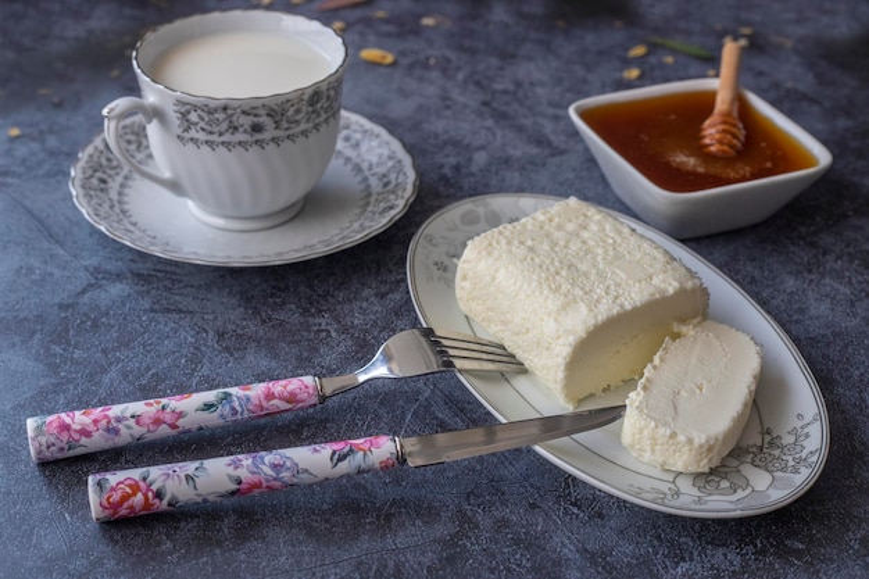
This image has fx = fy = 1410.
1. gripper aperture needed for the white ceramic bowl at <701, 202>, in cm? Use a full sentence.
Width-wise, the white ceramic bowl at <701, 202> comes in at 9.7 cm.
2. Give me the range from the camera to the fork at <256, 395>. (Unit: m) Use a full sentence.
The estimated depth of the fork at <256, 395> from the camera is 0.524 m.
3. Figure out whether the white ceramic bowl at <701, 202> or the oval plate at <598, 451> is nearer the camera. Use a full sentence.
Looking at the oval plate at <598, 451> and the white ceramic bowl at <701, 202>, the camera sits closer to the oval plate.
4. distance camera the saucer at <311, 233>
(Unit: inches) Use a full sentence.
Measured from the camera, the saucer at <311, 233> is 24.8 in away.
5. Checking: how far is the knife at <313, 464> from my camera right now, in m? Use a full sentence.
From where the picture was taken, the knife at <313, 464> is about 0.496 m away.
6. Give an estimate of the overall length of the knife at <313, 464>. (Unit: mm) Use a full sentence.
From one end to the other, the knife at <313, 464> is roughly 188 mm.
